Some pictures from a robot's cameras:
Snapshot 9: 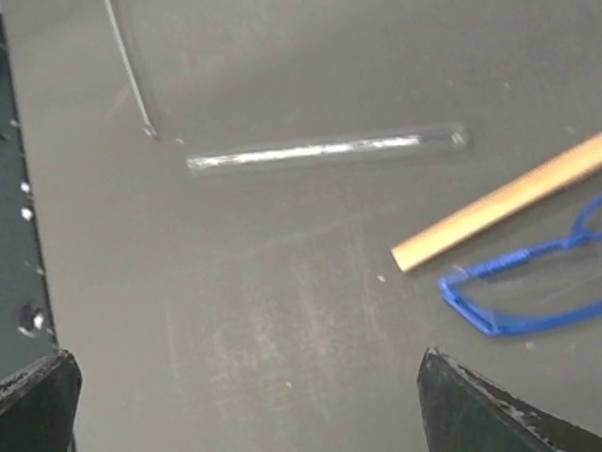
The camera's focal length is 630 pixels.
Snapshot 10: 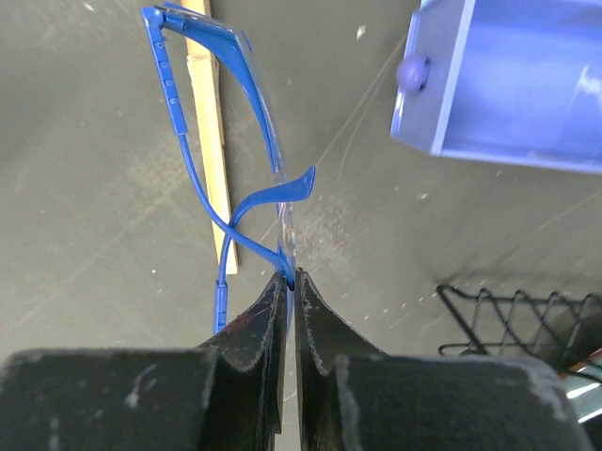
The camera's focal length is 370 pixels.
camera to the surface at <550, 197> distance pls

26.2 centimetres

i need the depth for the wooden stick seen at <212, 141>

22.4 centimetres

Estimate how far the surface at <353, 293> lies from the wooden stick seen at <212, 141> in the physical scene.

14.8 centimetres

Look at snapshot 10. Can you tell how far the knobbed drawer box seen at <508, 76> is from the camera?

23.0 centimetres

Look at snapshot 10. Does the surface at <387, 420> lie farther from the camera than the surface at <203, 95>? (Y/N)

N

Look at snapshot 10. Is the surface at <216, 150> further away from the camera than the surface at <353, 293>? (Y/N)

N

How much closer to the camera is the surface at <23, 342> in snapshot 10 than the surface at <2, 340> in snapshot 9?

8.3 centimetres

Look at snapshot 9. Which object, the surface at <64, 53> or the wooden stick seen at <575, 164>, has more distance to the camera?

the surface at <64, 53>

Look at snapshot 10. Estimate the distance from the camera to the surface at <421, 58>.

19.2 centimetres

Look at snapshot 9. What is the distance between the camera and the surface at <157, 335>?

34.4 centimetres

